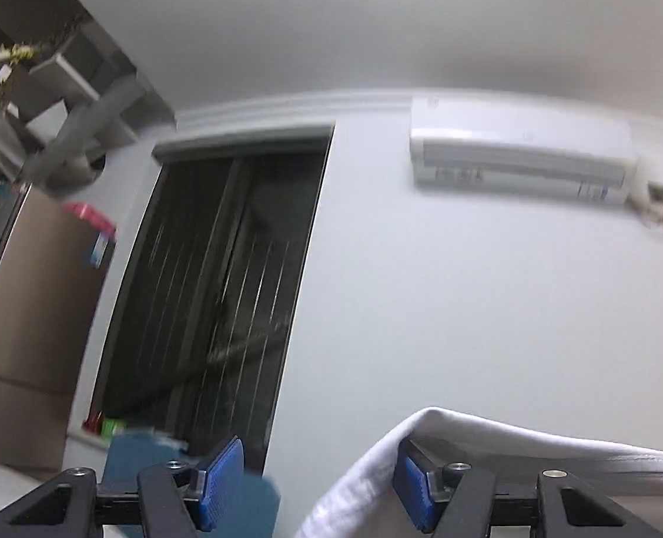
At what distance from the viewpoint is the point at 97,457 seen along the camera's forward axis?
1.46m

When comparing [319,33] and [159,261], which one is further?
[159,261]

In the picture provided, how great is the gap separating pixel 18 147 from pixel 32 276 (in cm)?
74.7

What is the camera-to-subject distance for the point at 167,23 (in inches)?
56.03

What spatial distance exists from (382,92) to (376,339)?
1.01m

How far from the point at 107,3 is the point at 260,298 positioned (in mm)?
1350

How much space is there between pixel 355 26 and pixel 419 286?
0.95m

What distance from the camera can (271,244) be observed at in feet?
5.72

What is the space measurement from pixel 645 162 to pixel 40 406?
260.5 cm

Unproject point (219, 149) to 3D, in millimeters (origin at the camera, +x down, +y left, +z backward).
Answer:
(-564, 506, -1934)

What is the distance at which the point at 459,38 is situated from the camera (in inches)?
53.75

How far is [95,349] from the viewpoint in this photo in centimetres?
171.3

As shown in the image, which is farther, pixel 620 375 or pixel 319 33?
pixel 319 33

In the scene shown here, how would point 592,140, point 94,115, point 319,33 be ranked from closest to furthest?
point 592,140 → point 319,33 → point 94,115

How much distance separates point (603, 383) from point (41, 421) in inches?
80.97

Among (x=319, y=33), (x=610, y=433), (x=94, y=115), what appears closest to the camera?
(x=610, y=433)

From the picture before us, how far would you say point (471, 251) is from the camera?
140.3 cm

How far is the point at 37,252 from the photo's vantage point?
1434mm

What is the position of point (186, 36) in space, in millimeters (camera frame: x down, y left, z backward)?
(-941, 547, -1490)

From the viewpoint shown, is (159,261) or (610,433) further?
(159,261)

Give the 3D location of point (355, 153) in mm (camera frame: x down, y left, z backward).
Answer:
(-452, -95, -1670)

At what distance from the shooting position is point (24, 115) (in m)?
1.63

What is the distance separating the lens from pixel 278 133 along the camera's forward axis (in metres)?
1.81
